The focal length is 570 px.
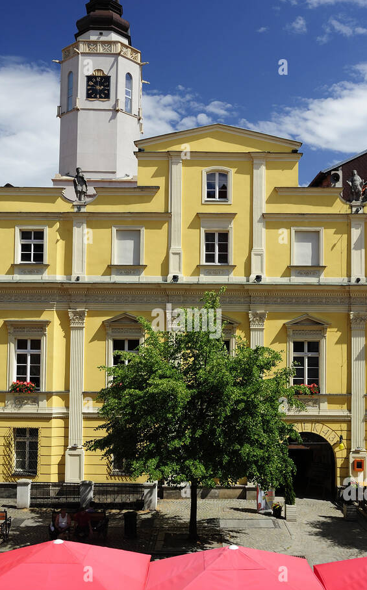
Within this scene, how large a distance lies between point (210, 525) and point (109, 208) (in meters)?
13.2

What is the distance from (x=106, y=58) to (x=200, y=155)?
2153 cm

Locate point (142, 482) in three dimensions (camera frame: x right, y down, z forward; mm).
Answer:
(-1631, 7455, 22032)

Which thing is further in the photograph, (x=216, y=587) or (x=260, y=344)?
(x=260, y=344)

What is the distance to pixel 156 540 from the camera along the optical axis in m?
16.5

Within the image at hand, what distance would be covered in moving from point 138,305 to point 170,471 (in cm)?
1019

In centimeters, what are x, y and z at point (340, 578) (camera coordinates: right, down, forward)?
(268, 484, 927)

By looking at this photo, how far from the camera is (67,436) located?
22.7 m

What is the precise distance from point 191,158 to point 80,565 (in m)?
18.1

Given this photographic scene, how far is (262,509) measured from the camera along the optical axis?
782 inches

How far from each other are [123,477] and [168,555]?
7.29 meters

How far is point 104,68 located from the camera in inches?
1636

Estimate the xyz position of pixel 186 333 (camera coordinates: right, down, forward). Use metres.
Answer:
(0.09, 1.10, 16.06)

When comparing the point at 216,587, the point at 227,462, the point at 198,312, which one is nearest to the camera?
the point at 216,587

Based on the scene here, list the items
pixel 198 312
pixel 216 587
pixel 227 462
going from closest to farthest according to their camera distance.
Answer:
pixel 216 587 → pixel 227 462 → pixel 198 312

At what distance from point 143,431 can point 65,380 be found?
884 centimetres

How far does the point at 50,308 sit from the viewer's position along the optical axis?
23.2m

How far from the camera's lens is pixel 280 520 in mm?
19138

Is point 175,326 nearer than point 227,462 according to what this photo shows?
No

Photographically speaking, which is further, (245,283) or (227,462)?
(245,283)

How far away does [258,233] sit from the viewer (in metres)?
23.6

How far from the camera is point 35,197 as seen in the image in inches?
949

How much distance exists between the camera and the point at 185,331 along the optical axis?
16414mm
